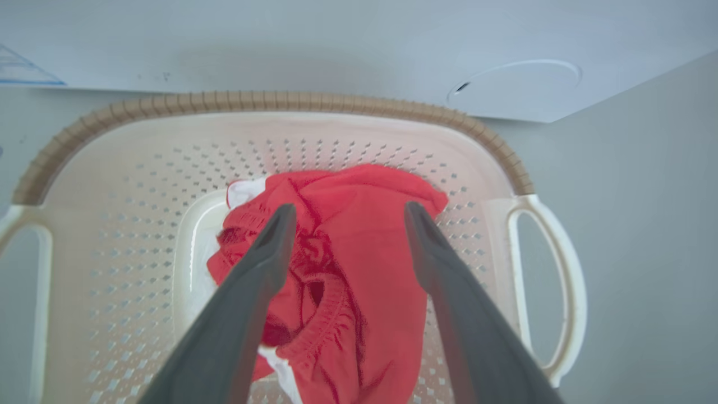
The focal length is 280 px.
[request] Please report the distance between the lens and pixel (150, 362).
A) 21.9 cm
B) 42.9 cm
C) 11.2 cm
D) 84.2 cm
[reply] A
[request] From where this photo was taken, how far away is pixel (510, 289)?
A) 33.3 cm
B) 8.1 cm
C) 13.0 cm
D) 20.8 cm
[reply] D
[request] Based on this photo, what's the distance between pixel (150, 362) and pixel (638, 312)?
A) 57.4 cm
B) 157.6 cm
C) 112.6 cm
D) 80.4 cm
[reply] A
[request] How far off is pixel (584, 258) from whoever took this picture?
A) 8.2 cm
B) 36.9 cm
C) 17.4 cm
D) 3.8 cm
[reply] B
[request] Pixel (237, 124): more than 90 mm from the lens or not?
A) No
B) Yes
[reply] B
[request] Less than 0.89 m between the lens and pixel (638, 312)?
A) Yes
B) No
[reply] A
